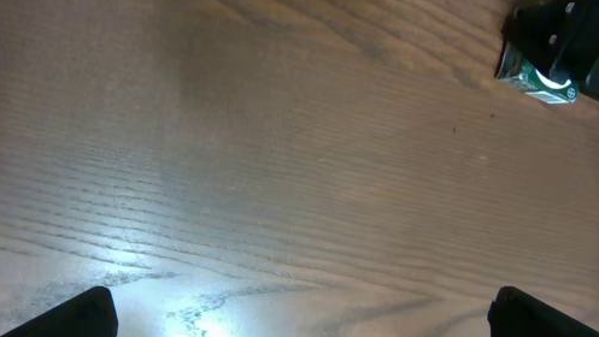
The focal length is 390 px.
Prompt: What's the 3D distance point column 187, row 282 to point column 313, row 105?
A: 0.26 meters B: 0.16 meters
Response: B: 0.16 meters

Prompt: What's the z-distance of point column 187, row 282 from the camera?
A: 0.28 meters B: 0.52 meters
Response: A: 0.28 meters

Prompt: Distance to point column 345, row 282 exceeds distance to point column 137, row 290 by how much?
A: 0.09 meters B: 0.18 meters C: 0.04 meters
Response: C: 0.04 meters

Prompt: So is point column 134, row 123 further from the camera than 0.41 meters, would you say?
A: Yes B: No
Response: B: No

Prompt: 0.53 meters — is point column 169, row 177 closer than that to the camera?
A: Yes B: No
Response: A: Yes

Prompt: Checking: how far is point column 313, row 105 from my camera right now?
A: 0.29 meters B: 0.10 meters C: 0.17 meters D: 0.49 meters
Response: A: 0.29 meters

